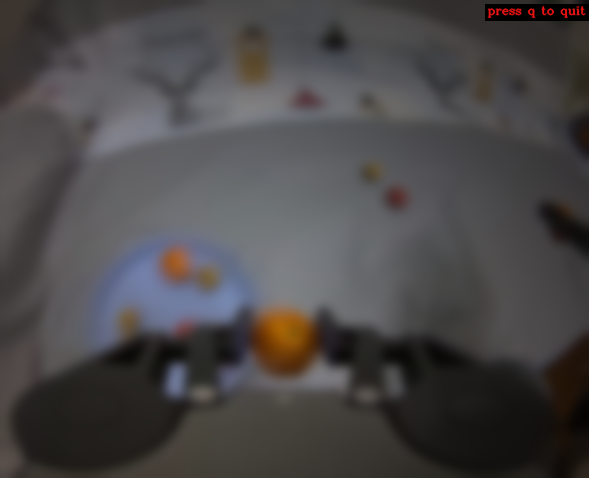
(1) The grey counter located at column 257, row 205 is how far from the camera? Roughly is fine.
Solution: 38 cm.
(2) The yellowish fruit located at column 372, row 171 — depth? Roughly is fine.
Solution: 41 cm.
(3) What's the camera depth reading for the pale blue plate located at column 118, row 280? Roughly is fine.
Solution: 29 cm.
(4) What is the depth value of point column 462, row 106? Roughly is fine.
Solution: 57 cm.
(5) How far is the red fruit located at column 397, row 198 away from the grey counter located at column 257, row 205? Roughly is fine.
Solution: 20 cm.
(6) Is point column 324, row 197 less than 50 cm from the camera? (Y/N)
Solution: Y.
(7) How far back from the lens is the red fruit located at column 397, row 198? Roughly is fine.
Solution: 38 cm.
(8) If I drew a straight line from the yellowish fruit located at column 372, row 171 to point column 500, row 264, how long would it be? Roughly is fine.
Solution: 25 cm.
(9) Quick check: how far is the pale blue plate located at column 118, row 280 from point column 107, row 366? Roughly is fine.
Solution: 28 cm.
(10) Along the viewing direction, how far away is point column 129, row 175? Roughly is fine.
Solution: 40 cm.
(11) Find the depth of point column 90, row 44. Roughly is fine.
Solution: 34 cm.
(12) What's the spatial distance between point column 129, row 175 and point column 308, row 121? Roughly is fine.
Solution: 33 cm.
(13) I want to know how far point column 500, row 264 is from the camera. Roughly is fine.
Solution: 35 cm.
